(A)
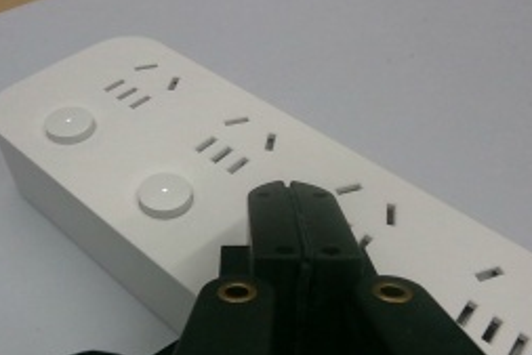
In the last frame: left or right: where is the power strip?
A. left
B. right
A. left
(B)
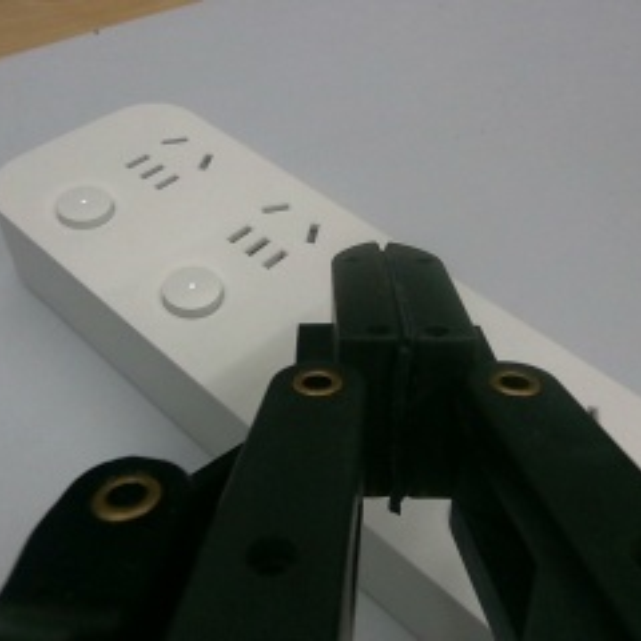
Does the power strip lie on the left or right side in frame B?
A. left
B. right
A. left
